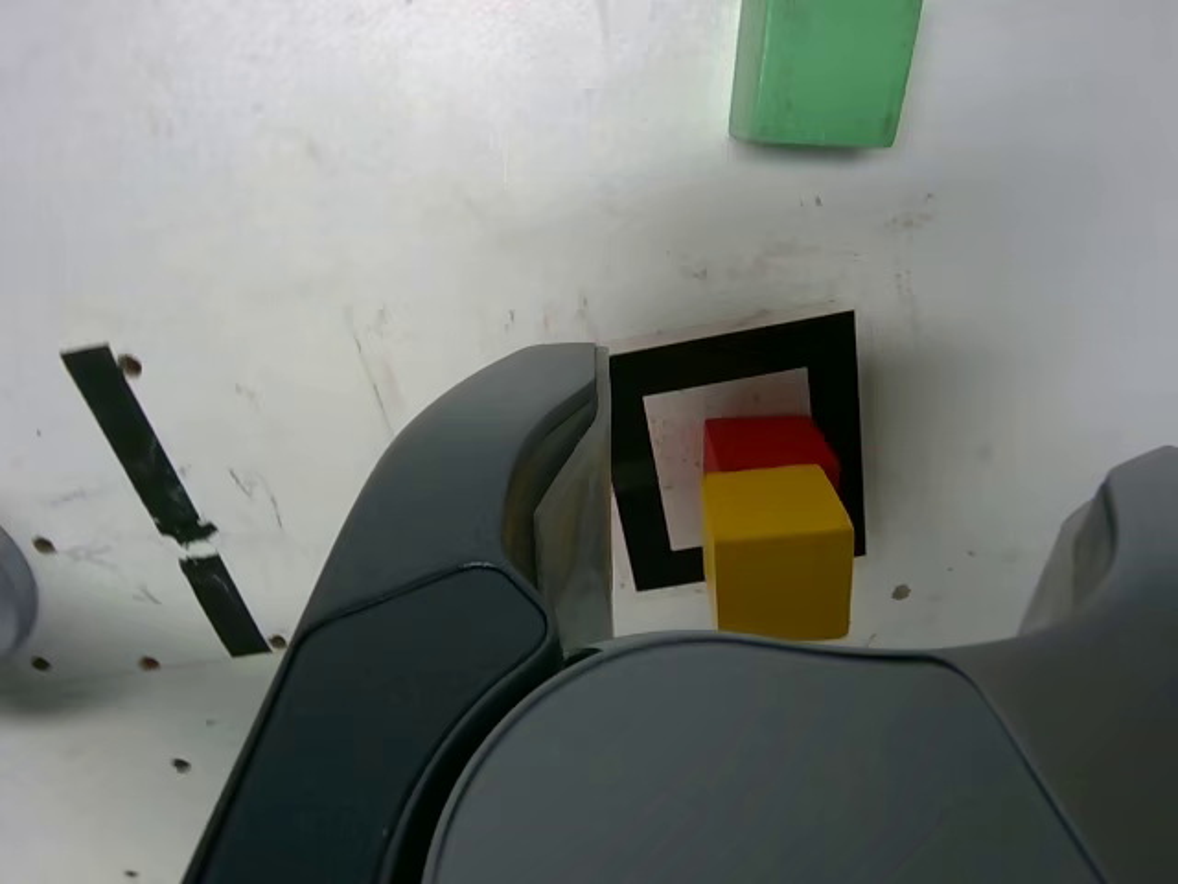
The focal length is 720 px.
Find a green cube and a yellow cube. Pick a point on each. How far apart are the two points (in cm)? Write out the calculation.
Green cube: pixel (823, 65), depth: about 18.6 cm
Yellow cube: pixel (779, 535), depth: about 20.4 cm
Difference across the image: about 12.5 cm
Depth difference = 20.4 - 18.6 = 1.8 cm
Distance = sqrt(difference across the image^2 + depth difference^2) = sqrt(12.5^2 + 1.8^2) = 12.6 cm
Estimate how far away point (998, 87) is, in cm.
22.4
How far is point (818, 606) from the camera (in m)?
0.213
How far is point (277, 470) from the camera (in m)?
0.291
